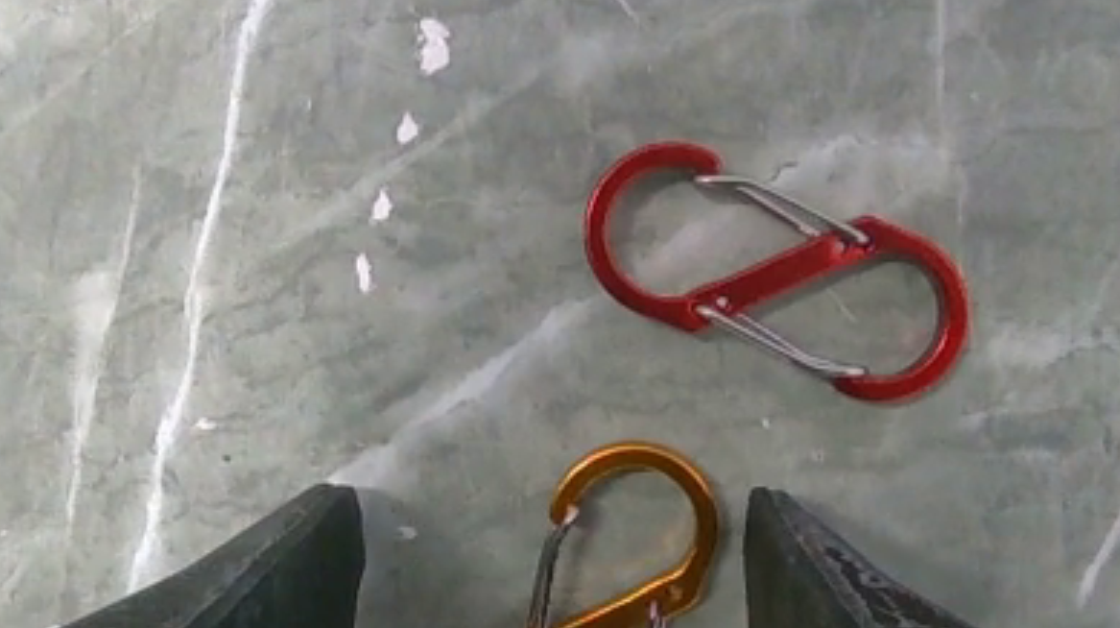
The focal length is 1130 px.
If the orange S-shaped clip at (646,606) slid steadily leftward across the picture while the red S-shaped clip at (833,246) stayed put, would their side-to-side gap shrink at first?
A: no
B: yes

A

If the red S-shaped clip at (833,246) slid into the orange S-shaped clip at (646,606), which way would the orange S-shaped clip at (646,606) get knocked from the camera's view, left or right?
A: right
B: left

B

